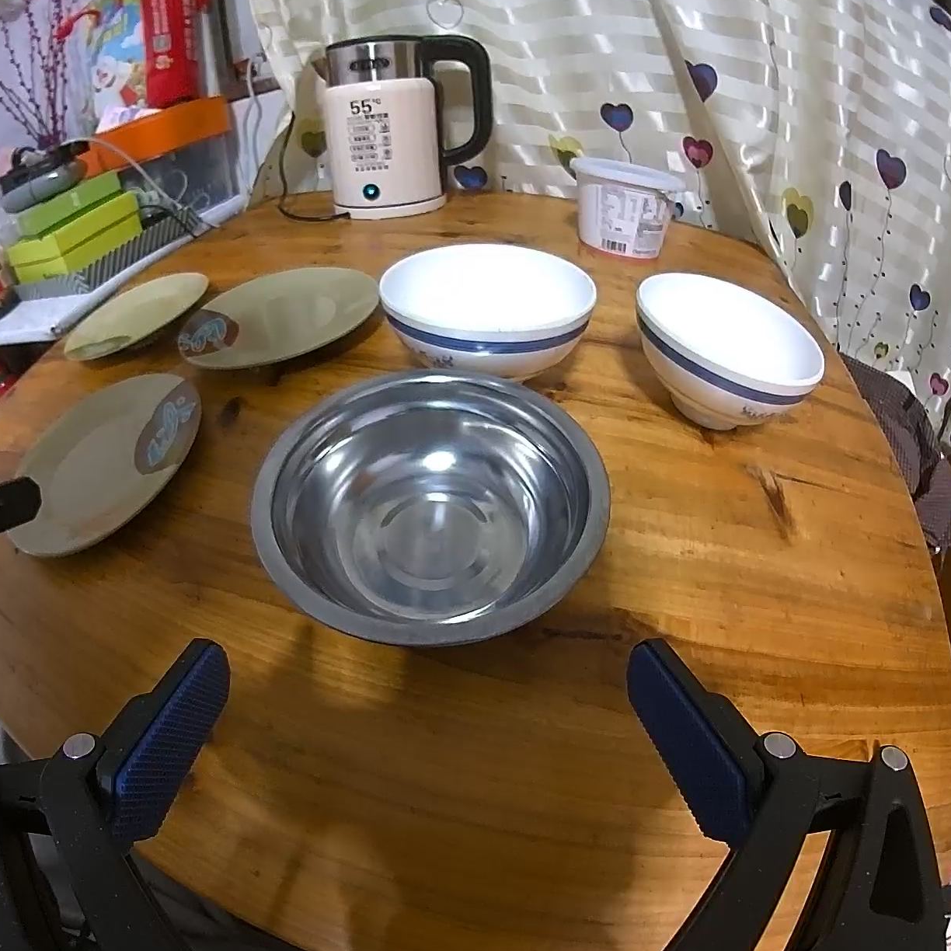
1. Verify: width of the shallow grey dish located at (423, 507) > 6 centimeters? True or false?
True
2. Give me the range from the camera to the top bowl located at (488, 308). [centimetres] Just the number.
25.9
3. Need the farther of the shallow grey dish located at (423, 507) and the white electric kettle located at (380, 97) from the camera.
white electric kettle
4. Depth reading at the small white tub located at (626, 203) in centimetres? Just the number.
34.5
